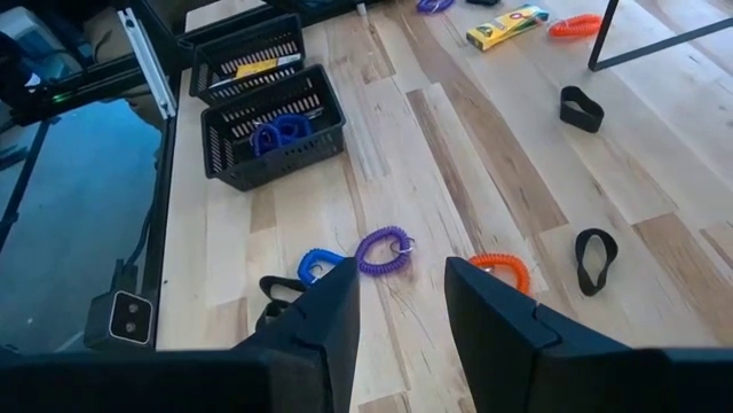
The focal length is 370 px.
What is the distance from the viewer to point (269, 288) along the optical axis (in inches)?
13.72

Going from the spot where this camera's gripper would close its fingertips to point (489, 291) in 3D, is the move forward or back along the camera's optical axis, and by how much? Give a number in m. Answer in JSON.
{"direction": "back", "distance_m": 0.029}

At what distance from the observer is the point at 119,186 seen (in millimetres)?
1771

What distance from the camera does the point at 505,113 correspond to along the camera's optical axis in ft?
1.36

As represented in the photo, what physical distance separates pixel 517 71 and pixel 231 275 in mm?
399

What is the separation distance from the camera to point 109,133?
2.03 meters

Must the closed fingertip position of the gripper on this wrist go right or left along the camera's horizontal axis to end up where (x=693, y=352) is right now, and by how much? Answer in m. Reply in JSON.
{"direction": "right", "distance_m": 0.020}

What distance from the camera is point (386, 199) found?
0.39 meters

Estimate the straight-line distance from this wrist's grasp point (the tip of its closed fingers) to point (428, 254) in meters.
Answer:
0.24

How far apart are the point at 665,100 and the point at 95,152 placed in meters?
2.41

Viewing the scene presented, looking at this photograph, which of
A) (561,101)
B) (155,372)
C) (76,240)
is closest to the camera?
(155,372)

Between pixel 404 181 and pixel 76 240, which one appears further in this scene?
pixel 76 240

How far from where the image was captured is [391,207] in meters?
0.38

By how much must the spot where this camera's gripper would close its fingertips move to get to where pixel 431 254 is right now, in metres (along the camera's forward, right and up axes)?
(0.235, 0.043, -0.025)

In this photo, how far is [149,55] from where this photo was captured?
0.53 meters

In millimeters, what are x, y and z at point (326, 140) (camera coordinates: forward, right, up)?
(404, -51, 72)

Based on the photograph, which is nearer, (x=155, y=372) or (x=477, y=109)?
(x=155, y=372)

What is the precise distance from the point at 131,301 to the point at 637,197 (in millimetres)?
474

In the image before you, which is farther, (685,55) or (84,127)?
(84,127)

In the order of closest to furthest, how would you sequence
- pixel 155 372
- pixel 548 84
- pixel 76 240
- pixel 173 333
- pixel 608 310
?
pixel 155 372 < pixel 608 310 < pixel 173 333 < pixel 548 84 < pixel 76 240

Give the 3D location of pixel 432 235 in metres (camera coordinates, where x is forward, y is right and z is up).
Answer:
(0.354, 0.056, -0.027)

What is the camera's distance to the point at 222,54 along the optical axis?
0.55 meters

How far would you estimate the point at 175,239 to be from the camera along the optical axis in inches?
16.48

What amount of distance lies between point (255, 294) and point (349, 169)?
16.5 centimetres

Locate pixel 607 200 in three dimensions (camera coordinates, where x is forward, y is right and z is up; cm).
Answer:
(33.5, 21.3, 0.6)

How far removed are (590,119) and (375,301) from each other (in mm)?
278

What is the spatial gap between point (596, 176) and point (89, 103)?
2.492 ft
